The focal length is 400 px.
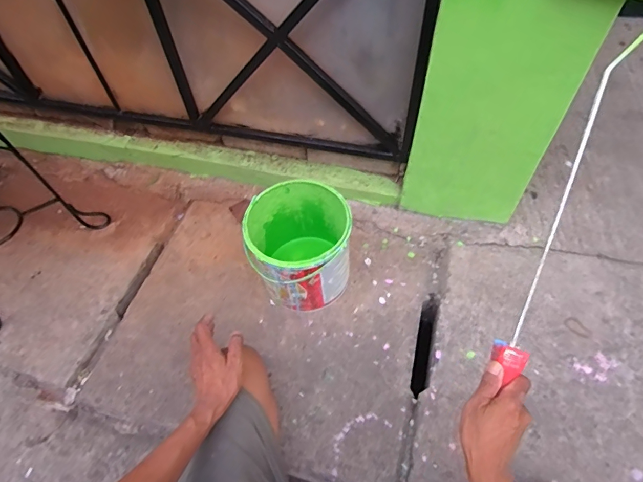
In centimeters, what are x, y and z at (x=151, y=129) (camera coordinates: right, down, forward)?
(-43.3, -28.5, 102.6)

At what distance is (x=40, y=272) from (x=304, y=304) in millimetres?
622

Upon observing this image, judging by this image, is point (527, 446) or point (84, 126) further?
point (84, 126)

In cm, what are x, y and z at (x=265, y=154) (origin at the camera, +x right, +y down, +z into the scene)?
(-13.4, -20.8, 97.4)

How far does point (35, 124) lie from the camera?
1.116 m

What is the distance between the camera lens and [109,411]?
730 millimetres

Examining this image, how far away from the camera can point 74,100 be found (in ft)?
3.395

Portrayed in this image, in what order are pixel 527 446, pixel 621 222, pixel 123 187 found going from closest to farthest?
pixel 527 446 → pixel 621 222 → pixel 123 187

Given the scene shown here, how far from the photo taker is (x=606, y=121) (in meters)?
1.052

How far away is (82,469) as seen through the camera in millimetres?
706

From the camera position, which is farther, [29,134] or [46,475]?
[29,134]

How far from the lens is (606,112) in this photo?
1066 mm

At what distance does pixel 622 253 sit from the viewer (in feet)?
2.683

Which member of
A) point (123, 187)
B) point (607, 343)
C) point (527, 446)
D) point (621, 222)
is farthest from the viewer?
point (123, 187)

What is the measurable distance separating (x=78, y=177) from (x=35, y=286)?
0.351m

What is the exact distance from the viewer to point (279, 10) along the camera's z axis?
677 mm

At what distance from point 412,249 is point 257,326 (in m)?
0.364

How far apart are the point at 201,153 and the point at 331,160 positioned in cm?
32.7

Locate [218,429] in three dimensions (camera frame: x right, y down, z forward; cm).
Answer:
(-14.4, 26.2, 56.1)

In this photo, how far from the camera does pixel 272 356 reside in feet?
2.473

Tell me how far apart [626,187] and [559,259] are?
28.0 centimetres

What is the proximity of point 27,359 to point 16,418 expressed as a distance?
0.107 meters
